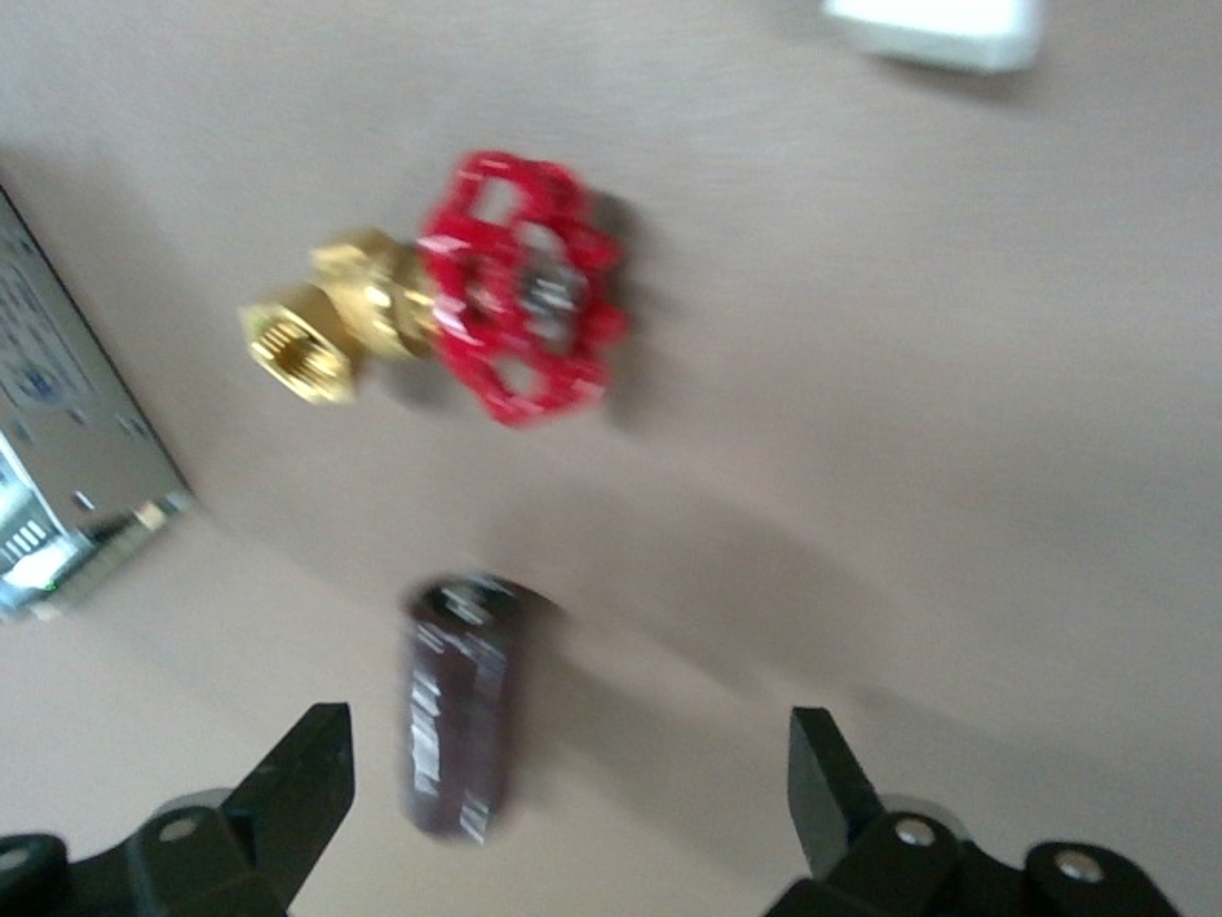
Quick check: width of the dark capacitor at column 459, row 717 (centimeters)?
~2.6 centimeters
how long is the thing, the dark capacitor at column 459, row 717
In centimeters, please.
~6.5 centimeters
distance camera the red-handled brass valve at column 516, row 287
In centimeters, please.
~12.6 centimeters
